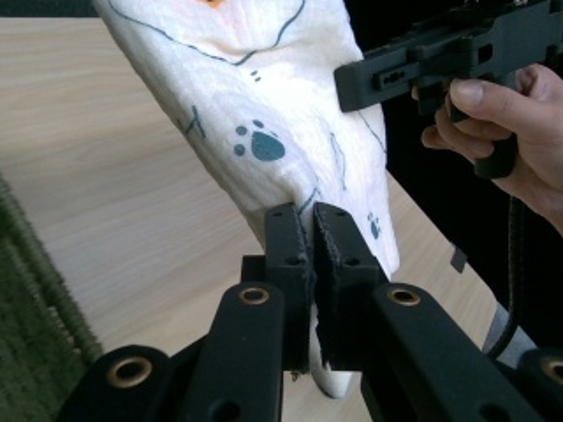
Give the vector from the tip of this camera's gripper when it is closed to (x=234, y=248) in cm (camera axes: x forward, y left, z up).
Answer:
(25.5, 5.2, -2.9)

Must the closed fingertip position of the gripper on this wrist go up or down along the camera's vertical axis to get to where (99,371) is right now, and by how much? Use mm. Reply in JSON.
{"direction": "down", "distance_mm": 16}

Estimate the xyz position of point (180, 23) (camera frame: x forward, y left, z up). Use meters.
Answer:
(0.121, 0.032, 0.060)

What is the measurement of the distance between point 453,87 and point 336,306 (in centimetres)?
17.3

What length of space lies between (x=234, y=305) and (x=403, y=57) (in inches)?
7.27

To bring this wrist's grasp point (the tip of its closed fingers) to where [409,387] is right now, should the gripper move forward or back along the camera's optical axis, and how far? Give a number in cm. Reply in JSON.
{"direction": "back", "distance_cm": 5.8}

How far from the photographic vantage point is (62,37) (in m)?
0.40

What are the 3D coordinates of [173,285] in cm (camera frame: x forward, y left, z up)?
(31.5, 9.0, -6.2)

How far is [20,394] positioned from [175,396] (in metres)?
0.23

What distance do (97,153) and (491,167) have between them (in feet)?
1.06

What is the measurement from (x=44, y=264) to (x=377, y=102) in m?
0.18

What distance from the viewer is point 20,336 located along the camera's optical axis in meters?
0.24

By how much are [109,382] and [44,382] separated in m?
0.23

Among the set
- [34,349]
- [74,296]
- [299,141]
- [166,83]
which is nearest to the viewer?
[166,83]

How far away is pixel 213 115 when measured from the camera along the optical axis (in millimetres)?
108

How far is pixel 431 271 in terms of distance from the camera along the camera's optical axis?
515 mm

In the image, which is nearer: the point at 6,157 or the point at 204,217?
the point at 6,157

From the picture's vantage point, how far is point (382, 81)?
20.0 centimetres

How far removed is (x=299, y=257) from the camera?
0.274 feet

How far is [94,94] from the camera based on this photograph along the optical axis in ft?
1.25

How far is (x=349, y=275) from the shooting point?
79 mm

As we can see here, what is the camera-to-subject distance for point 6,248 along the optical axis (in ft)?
0.67

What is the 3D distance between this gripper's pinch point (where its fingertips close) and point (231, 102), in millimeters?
45

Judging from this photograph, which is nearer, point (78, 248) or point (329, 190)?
point (329, 190)

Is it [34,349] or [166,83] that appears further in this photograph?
[34,349]

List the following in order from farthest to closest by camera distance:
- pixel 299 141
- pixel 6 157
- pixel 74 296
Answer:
pixel 6 157, pixel 74 296, pixel 299 141

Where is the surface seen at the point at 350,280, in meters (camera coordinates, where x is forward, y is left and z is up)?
(0.080, -0.014, -0.014)
